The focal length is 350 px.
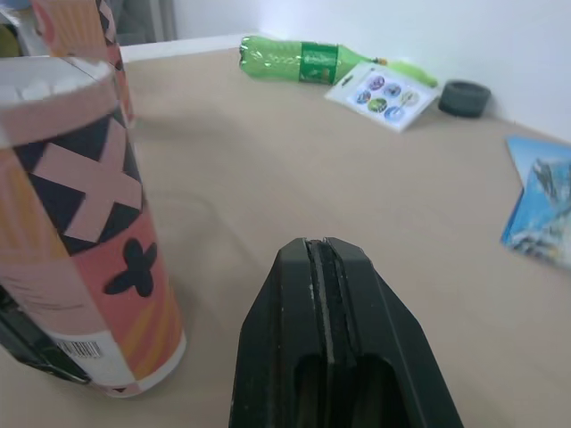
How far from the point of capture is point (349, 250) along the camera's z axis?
0.268ft

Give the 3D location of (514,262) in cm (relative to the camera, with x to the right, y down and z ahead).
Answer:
(17.9, 3.8, 26.8)

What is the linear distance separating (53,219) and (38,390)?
0.418 ft

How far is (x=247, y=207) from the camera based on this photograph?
11.92 inches

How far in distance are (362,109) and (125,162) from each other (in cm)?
42.0

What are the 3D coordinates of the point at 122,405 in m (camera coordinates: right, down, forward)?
(-0.082, 0.096, 0.173)

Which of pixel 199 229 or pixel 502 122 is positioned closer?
pixel 199 229

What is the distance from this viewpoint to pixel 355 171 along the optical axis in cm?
36.0

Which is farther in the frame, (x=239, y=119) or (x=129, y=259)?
(x=239, y=119)

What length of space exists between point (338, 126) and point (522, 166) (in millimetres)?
215

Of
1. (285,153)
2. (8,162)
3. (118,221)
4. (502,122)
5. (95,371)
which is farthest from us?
(502,122)

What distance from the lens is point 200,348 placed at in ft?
0.649

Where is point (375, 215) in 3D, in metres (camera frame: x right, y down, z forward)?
(0.078, 0.001, 0.304)

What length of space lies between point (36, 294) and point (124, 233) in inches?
1.39

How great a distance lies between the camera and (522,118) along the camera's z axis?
0.480 metres

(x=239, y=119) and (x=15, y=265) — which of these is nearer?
(x=15, y=265)

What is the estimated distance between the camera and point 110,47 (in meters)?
0.351

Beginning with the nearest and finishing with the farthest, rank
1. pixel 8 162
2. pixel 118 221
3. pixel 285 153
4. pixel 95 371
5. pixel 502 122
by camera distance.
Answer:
pixel 8 162 → pixel 118 221 → pixel 95 371 → pixel 285 153 → pixel 502 122

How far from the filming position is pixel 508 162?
395mm

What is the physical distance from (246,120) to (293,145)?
0.281ft

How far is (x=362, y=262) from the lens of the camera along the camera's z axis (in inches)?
2.98

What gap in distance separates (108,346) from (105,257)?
0.046 m

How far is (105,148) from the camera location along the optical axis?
11.0 centimetres
